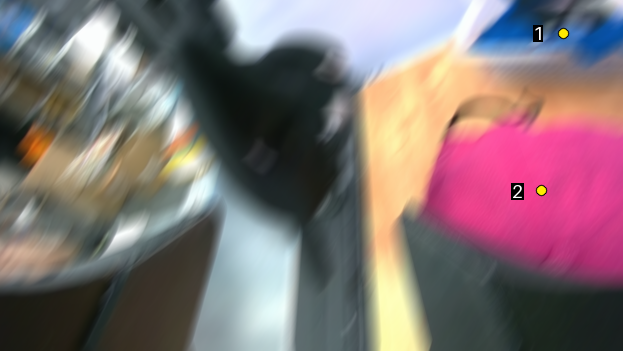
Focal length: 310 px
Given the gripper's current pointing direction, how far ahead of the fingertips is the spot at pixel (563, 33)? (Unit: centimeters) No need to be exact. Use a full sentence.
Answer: Looking down the gripper's axis, the fingertips are behind the spot at pixel (563, 33) by 28 centimeters.
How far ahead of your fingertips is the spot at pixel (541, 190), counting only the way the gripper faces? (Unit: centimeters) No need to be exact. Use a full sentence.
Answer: Ignoring sideways offset, the spot at pixel (541, 190) is ahead of the fingertips along the gripper's pointing direction by 4 centimeters.
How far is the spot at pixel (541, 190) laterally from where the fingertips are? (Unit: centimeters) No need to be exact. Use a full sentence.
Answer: The lateral offset of the spot at pixel (541, 190) from the gripper fingertips is 16 centimeters right.
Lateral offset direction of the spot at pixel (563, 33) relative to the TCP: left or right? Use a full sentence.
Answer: Compared with the jaws, the spot at pixel (563, 33) is off to the right.
